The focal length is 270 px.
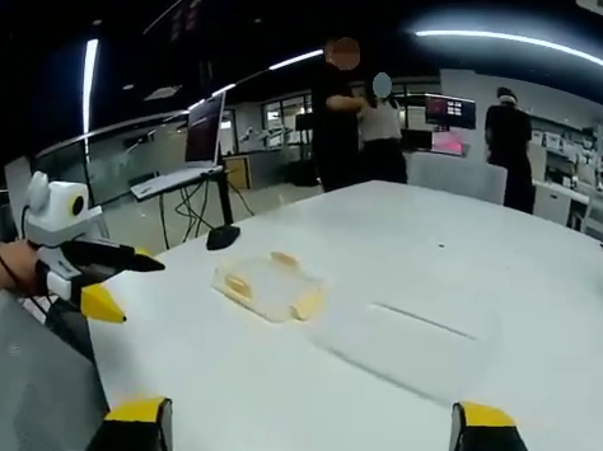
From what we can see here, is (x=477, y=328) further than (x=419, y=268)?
No

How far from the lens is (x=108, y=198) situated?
14.349 feet

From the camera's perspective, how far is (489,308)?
290 mm

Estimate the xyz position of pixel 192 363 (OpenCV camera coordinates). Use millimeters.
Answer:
(-123, 149, 251)

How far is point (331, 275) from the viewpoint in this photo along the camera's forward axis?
41.5 centimetres

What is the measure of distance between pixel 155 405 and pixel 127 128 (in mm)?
5959

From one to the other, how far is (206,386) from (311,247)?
343 mm

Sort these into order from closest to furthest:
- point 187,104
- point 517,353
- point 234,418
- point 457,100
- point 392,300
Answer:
point 234,418
point 517,353
point 392,300
point 457,100
point 187,104

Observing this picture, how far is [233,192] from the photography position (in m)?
4.64

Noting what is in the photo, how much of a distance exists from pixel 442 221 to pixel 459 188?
483 mm

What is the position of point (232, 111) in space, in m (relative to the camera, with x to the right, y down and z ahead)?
(-1.408, -2.415, 5.091)

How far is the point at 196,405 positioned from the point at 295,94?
220.46 inches

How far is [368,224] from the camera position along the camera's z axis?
623mm

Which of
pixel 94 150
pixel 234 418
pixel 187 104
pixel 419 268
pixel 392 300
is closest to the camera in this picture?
pixel 234 418

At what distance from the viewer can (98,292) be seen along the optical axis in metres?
0.19

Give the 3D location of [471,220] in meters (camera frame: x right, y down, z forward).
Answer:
(0.461, -0.032, 0.631)

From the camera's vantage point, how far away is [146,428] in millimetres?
61

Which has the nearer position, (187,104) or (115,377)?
(115,377)

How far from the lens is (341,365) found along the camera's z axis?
0.24 m

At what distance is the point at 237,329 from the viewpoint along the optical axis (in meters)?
0.31

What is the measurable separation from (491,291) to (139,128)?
5973mm

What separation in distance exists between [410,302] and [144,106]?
19.669 ft

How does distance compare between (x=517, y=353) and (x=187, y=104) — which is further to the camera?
(x=187, y=104)
